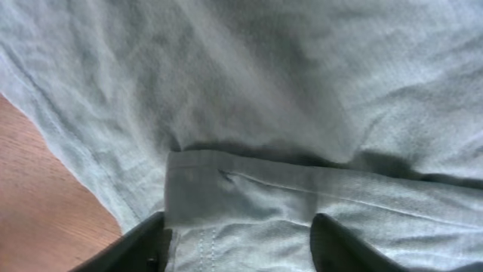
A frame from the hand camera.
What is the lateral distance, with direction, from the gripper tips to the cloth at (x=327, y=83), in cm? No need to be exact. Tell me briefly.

Estimate: 3 centimeters to the right.

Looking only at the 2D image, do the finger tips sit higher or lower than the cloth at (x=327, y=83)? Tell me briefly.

In the 2D image, the finger tips appear lower than the cloth at (x=327, y=83).

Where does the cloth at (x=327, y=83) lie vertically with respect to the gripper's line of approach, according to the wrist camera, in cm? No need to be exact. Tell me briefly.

Just 5 centimeters up.

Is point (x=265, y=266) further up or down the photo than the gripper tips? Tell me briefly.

Point (x=265, y=266) is further down in the photo.

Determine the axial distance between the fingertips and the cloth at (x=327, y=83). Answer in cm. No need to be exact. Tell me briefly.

Roughly 2 centimeters.

